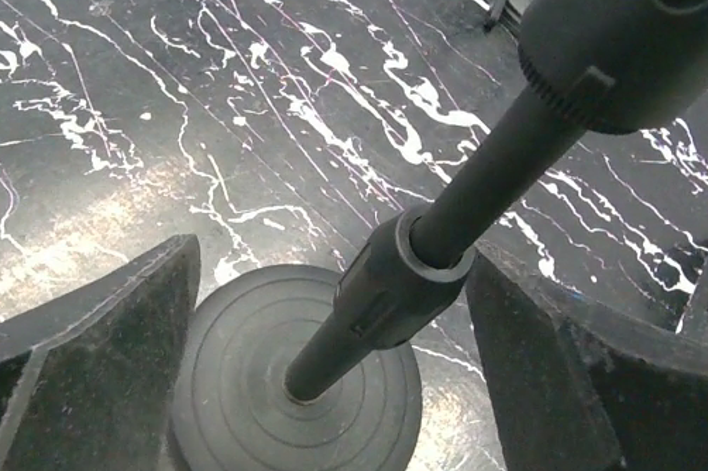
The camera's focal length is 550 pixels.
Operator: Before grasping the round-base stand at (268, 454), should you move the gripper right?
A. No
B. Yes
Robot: A. No
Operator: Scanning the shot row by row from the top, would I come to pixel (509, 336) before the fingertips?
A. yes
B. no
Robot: B. no
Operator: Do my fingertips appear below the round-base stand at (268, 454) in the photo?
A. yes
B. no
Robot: B. no
